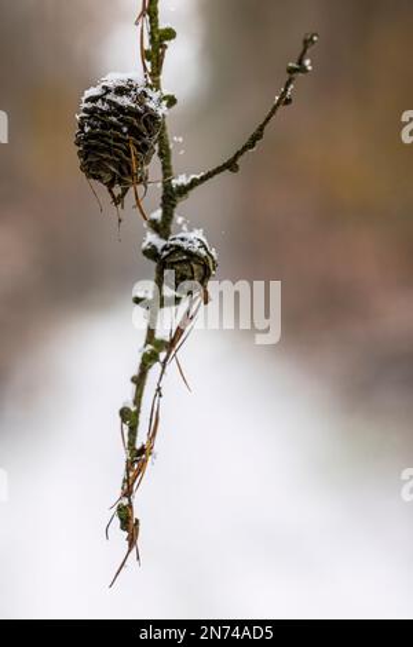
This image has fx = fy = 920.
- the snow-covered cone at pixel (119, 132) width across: 0.02 meters
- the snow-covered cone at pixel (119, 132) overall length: 0.03 meters
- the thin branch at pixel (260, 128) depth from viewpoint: 0.22 meters
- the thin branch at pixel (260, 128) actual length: 0.05 meters
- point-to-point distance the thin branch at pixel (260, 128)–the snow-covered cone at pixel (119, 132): 0.03 meters
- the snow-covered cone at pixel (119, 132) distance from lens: 0.22 meters
